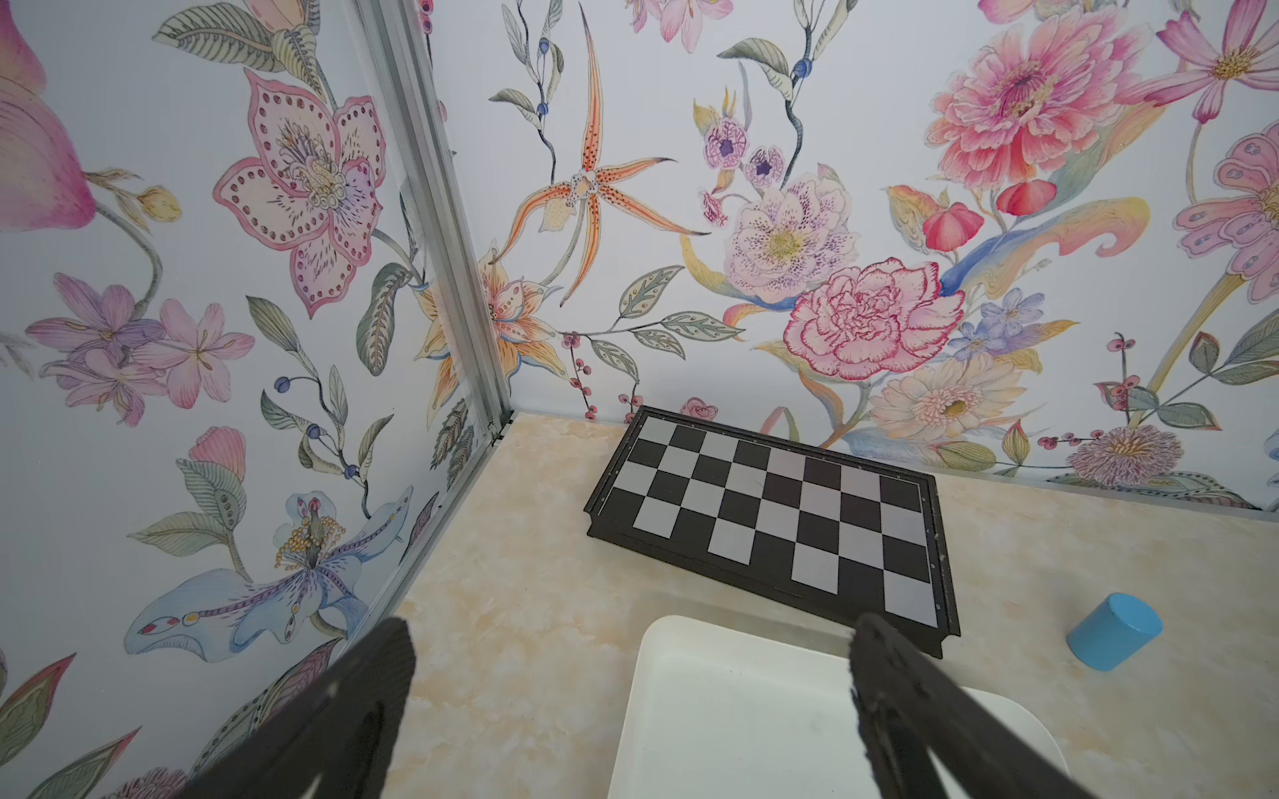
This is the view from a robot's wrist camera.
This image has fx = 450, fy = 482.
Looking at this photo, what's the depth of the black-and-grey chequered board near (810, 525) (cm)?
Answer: 41.0 cm.
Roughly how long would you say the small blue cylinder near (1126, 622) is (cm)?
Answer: 6.1 cm.
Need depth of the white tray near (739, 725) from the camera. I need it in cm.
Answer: 32.4 cm.
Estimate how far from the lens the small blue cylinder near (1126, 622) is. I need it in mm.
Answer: 319 mm.
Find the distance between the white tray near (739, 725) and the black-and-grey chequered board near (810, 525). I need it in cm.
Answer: 16.4 cm.
